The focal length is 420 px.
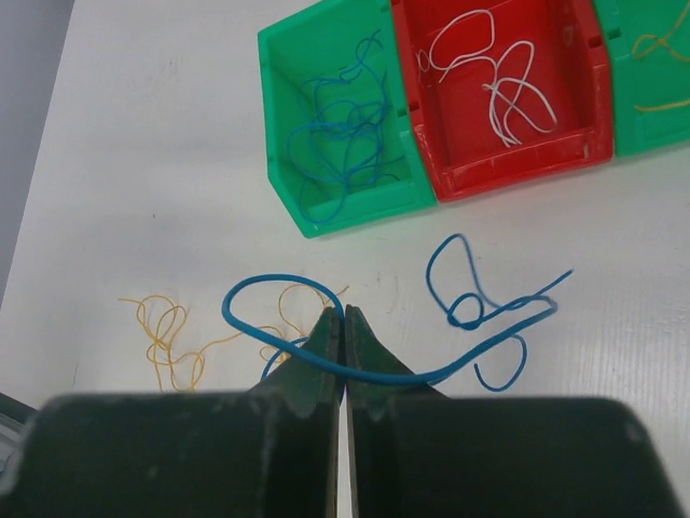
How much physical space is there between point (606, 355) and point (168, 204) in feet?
1.515

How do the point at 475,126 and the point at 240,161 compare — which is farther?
the point at 240,161

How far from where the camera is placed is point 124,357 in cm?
49.2

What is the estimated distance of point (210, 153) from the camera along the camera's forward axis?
479 millimetres

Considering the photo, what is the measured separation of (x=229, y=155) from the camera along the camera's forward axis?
1.530 feet

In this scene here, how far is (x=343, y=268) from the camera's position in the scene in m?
0.384

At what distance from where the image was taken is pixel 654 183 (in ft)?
0.949

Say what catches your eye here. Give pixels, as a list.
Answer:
- blue cable (470, 325)

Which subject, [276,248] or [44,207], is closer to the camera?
[276,248]

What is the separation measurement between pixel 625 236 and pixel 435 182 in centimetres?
13.8

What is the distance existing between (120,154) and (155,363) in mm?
283

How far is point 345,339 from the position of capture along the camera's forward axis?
110mm

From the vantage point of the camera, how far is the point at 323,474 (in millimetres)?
56

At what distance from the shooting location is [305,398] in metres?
0.072

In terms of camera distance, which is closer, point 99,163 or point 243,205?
point 243,205

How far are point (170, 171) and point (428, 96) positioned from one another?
326 millimetres

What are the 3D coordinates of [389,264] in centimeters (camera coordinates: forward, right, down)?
(36.5, 3.8, 0.0)

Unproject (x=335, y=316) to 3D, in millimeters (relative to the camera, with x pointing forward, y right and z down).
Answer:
(131, -3, 16)
